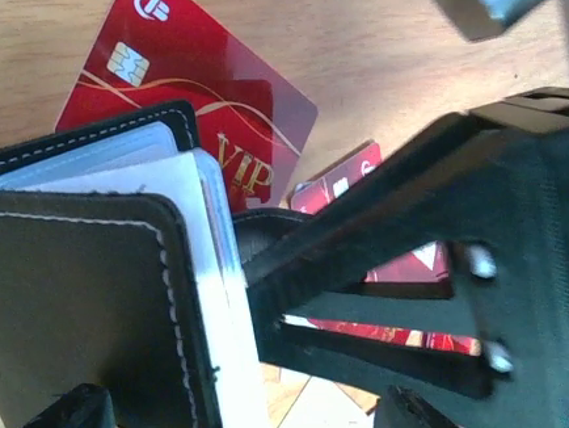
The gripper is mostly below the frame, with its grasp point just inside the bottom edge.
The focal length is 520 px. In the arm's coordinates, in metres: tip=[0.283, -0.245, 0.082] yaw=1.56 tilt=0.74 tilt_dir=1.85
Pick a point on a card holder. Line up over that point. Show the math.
Card holder: at (70, 290)
Spot straight below the gripper: (81, 299)
Offset right in the picture ≈ -0.022 m
Offset up in the picture ≈ 0.024 m
Picture right, in the arm's axes = (cos(yaw), sin(yaw)) = (cos(1.56), sin(1.56)) = (0.011, 1.000)
Picture up, in the arm's axes = (-sin(yaw), cos(yaw)) = (-1.000, 0.011)
Move = offset right × picture right + offset up × picture up = -0.022 × (0.011, 1.000) + 0.024 × (-1.000, 0.011) = (-0.024, -0.022) m
Target = tip + move = (0.283, -0.245) + (-0.024, -0.022) = (0.259, -0.267) m
Length of the move = √((-0.024)² + (-0.022)²) = 0.033 m
Lined up already (within 0.02 m)? 0.033 ≥ 0.02, so no
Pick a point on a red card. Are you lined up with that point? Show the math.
Red card: at (160, 50)
Spot straight below the gripper: (81, 299)
Offset right in the picture ≈ 0.028 m
Offset up in the picture ≈ 0.068 m
Picture right, in the arm's axes = (cos(yaw), sin(yaw)) = (cos(1.56), sin(1.56)) = (0.011, 1.000)
Picture up, in the arm's axes = (-sin(yaw), cos(yaw)) = (-1.000, 0.011)
Move = offset right × picture right + offset up × picture up = 0.028 × (0.011, 1.000) + 0.068 × (-1.000, 0.011) = (-0.068, 0.029) m
Target = tip + move = (0.283, -0.245) + (-0.068, 0.029) = (0.215, -0.216) m
Length of the move = √((-0.068)² + 0.029²) = 0.074 m
Lined up (within 0.02 m)? 0.074 ≥ 0.02, so no
